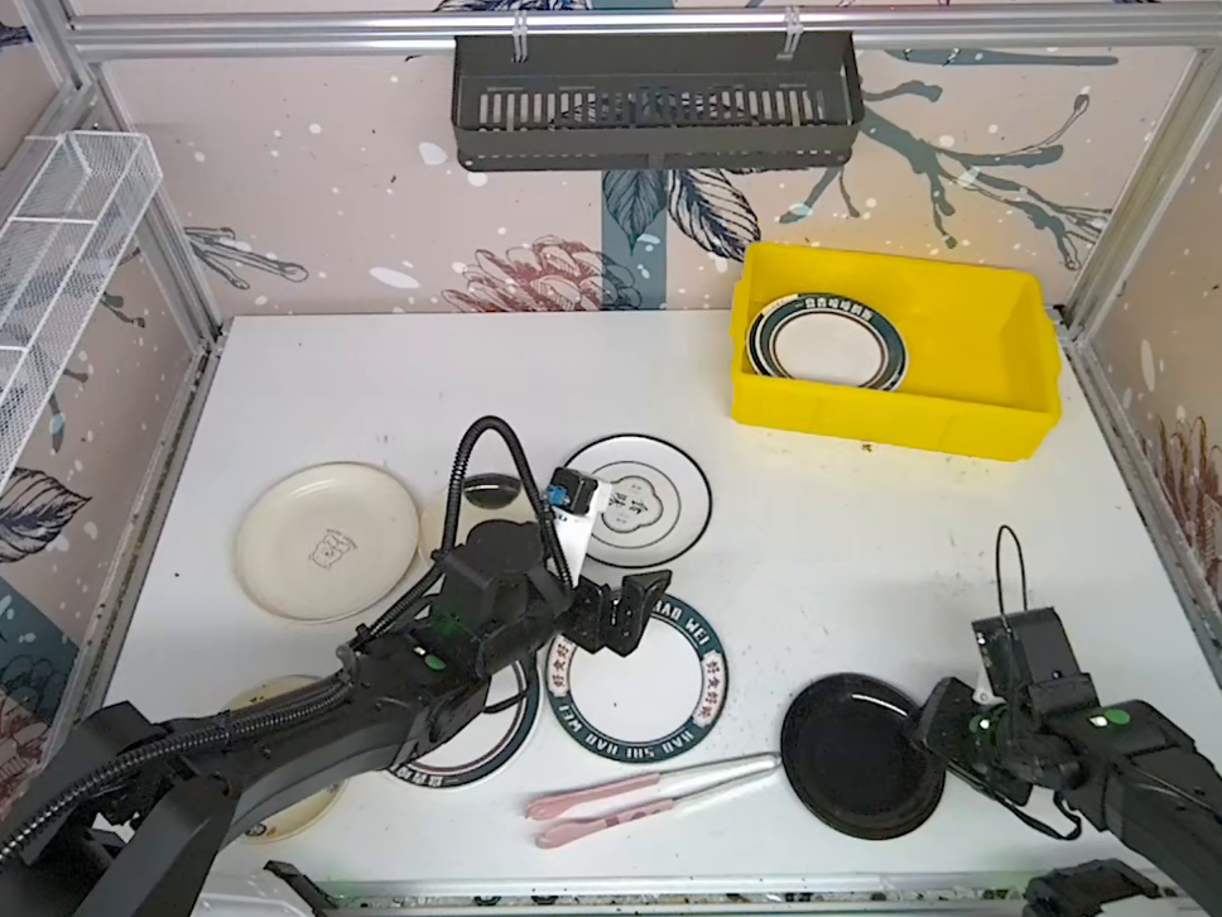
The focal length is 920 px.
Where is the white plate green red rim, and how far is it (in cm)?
(826, 340), 120.6 cm
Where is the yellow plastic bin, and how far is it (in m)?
(984, 377), 1.175 m
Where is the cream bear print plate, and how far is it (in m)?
(325, 542), 1.022 m
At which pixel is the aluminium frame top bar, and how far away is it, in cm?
(510, 30), 93.6 cm
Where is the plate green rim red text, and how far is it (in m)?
(649, 702), 0.892 m
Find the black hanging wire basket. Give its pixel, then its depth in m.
(524, 100), 0.978 m
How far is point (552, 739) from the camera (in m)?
0.876
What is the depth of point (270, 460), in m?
1.106
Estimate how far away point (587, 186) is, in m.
1.148
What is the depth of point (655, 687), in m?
0.907
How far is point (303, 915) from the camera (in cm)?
62.7
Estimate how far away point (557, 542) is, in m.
0.725
